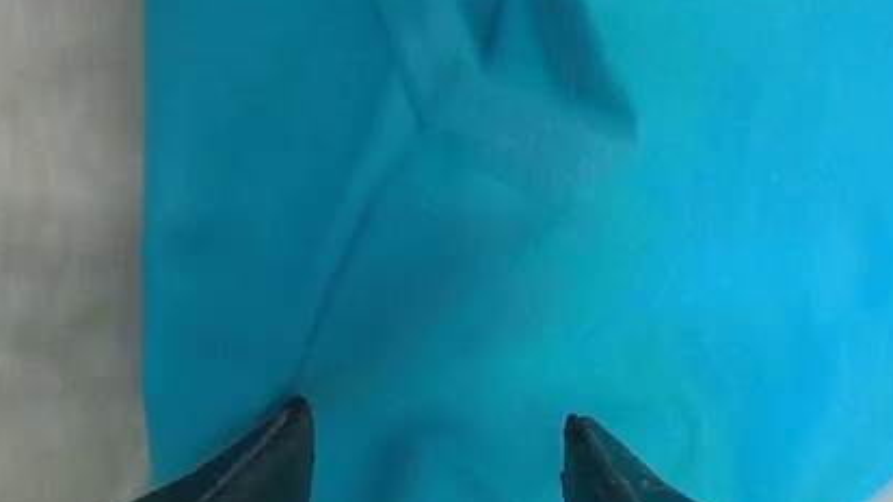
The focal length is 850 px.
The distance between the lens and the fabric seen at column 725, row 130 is 20.9 cm.
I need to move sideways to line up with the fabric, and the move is 6.8 cm right.
